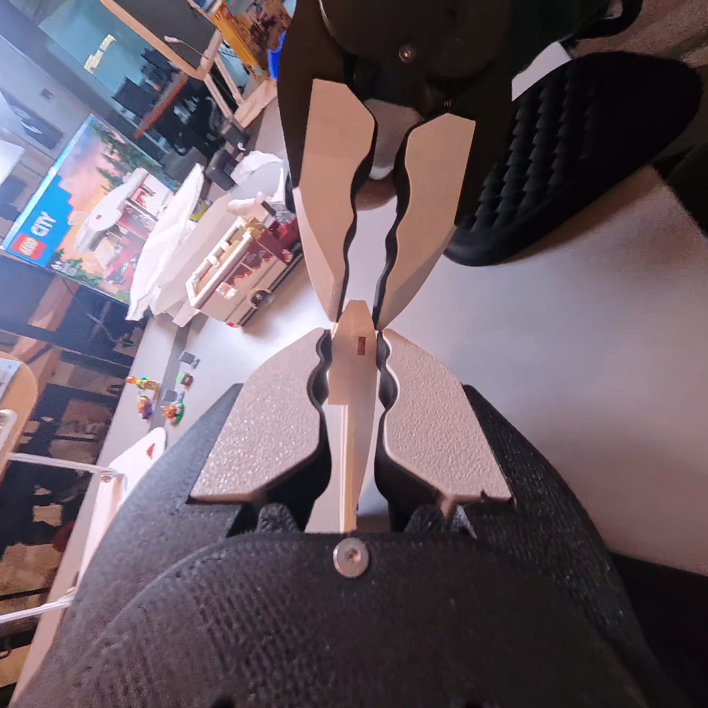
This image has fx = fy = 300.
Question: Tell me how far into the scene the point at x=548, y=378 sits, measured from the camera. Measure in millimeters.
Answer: Maybe 182 mm.

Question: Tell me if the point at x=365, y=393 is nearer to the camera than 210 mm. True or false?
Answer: true

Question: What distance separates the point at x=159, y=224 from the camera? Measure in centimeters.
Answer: 44.2 cm or so.

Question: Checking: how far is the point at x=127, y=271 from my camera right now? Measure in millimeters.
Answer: It's 563 mm away.

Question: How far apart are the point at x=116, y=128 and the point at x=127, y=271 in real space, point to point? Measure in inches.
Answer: About 184.4 in apart.

